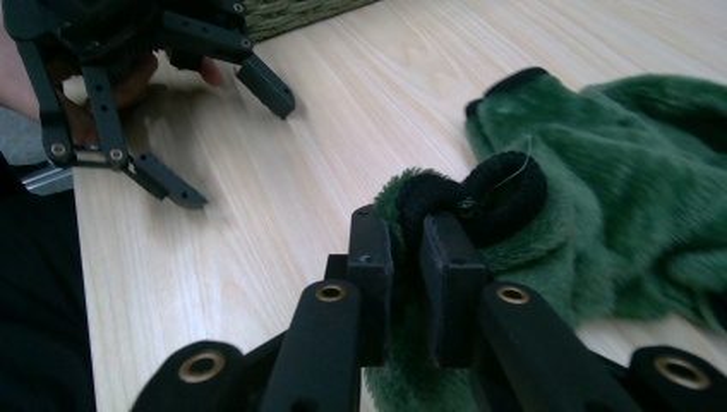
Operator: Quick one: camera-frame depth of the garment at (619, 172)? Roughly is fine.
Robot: 15 cm
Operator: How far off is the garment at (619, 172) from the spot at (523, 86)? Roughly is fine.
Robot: 7 cm
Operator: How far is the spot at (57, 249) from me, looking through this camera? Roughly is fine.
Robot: 30 cm
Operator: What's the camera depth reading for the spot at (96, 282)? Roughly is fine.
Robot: 20 cm
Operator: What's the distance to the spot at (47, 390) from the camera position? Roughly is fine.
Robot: 23 cm
